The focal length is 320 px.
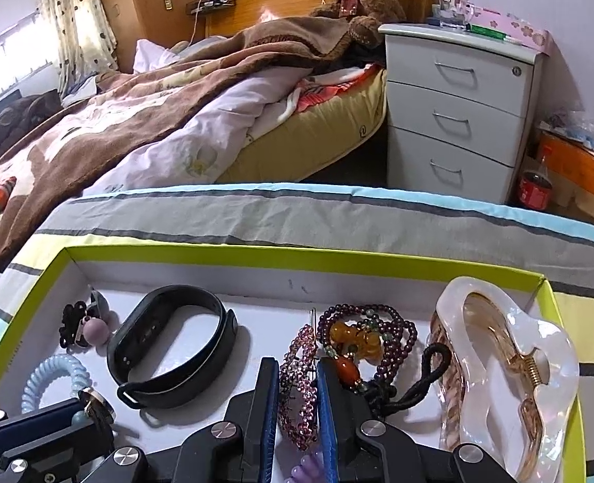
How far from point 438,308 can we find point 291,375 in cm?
6.1

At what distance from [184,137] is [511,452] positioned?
1.853 feet

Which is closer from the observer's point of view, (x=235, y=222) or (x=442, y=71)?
(x=235, y=222)

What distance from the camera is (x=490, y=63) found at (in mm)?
544

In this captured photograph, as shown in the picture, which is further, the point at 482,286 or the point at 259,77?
the point at 259,77

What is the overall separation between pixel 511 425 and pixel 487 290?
0.192 ft

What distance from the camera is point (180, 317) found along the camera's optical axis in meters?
0.154

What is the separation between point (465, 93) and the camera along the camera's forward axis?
641 millimetres

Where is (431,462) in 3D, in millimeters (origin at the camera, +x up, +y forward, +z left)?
(-53, 59, -34)

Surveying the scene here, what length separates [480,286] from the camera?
4.29 inches

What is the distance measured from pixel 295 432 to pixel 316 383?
2.0 centimetres

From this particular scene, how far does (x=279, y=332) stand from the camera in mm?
141

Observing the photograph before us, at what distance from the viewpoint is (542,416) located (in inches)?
2.61

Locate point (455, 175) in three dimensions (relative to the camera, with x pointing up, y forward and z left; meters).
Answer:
(0.196, 0.797, -0.438)

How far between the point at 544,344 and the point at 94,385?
201mm

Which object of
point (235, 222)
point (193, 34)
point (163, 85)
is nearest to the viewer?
point (235, 222)

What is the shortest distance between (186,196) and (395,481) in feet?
0.797

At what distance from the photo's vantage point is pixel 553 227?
0.175 metres

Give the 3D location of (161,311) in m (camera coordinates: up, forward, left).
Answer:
(-0.033, 0.145, 0.068)

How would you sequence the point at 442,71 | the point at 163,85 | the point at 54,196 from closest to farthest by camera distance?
the point at 54,196 → the point at 442,71 → the point at 163,85

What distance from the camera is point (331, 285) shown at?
0.141 metres

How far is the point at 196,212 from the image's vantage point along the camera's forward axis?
22.7cm
